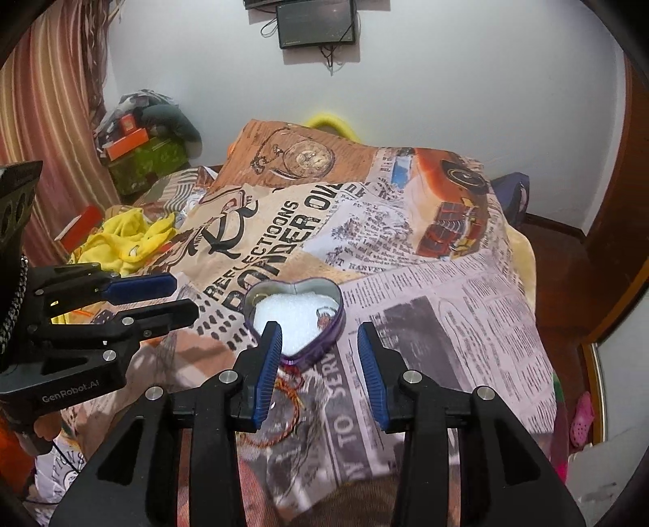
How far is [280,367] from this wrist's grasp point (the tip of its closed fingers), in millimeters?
112

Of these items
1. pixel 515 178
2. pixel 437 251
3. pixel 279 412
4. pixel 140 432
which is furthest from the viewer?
pixel 515 178

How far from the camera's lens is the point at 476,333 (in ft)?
0.724

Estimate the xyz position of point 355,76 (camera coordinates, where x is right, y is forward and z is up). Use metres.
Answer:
(0.204, 1.009, 0.996)

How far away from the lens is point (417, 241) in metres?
0.349

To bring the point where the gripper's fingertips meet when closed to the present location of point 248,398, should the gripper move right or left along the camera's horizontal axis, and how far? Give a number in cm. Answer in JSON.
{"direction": "left", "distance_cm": 2.3}

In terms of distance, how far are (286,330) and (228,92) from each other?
156.3cm

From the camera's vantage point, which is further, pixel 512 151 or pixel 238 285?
pixel 512 151

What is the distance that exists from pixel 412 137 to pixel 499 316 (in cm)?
125.9

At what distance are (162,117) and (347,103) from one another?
112.0cm

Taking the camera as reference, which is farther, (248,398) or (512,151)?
(512,151)

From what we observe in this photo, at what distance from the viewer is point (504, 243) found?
0.368 m

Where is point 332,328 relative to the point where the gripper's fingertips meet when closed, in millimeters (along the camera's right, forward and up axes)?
(13, 96, -19)

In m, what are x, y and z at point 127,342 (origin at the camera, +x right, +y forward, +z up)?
(-0.094, 0.094, -0.037)

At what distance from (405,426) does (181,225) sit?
2.350ft

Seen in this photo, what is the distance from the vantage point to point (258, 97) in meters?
1.190

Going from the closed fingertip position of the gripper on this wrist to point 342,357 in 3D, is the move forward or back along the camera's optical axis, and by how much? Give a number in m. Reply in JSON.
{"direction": "forward", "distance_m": 0.095}

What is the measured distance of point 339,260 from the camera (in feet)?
1.050

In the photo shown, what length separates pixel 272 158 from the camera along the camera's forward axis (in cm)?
57.7

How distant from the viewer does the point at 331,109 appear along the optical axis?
1.177m

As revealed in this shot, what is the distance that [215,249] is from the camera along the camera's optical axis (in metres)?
0.331

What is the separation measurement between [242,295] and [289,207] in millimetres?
170

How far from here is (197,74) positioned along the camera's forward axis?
1095 mm

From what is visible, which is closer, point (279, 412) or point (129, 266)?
point (279, 412)

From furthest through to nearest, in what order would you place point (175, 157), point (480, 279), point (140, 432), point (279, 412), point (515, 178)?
point (175, 157) → point (515, 178) → point (480, 279) → point (279, 412) → point (140, 432)

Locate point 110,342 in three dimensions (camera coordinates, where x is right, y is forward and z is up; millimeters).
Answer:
(-100, 87, -36)

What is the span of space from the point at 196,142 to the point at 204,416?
6.137 feet
